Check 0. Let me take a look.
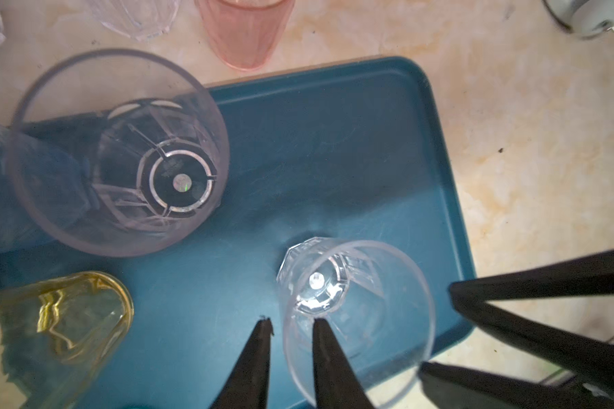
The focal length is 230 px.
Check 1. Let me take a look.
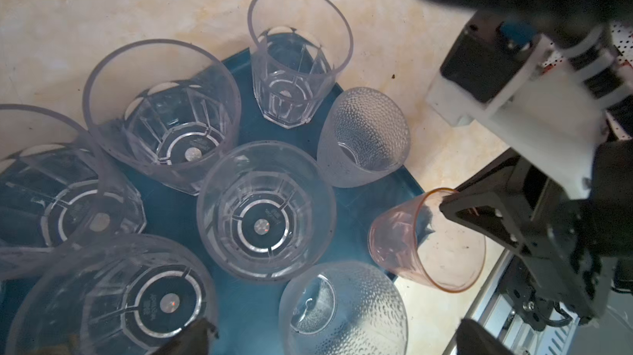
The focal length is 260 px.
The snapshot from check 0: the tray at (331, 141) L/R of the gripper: right
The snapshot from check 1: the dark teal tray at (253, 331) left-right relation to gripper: left
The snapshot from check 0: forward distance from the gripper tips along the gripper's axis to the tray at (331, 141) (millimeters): 154
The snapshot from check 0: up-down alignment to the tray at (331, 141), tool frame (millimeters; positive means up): 38
